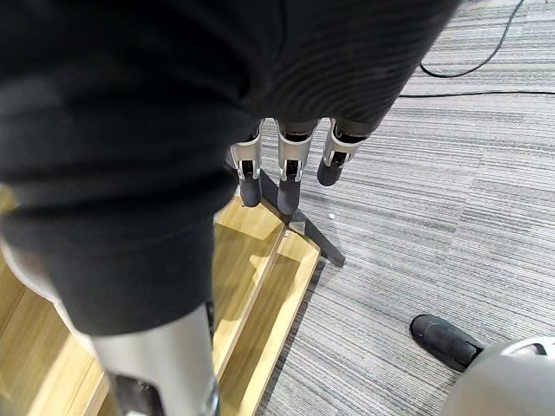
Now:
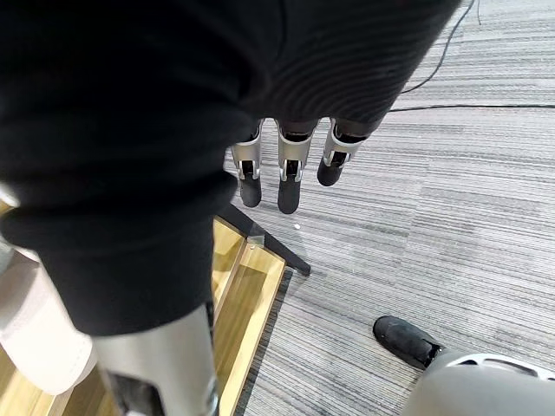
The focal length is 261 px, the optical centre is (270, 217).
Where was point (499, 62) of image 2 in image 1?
out of view
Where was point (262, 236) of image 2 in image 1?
[303, 222]
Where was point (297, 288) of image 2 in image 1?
[330, 279]
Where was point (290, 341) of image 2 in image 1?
[319, 332]
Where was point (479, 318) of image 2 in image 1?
[529, 323]
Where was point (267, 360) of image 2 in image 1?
[295, 348]
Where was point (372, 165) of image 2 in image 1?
[418, 153]
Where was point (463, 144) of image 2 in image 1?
[523, 134]
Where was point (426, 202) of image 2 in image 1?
[477, 196]
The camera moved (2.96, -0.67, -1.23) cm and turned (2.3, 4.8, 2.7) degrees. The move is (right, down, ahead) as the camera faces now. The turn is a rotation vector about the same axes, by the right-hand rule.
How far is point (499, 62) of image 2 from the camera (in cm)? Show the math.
In image 1: out of view, so can't triangulate
Depth by eye ≈ 60.9 cm
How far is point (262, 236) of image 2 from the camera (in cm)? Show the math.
In image 1: (303, 222)
Lens distortion: small
Corrected for the turn = (303, 222) rotated by (-2.3, -4.8, -2.7) degrees = (281, 231)
Shift in x = 281 - 262 = 19 px
Pixels from centre = 281 - 270 = 11 px
Depth = (focal length · move right - pixels from centre · move ahead) / shift = (261 · 2.96 - 11 · (-1.23)) / 19 = (772.56 - (-13.53)) / 19 = 786.09 / 19 = 41.4 cm
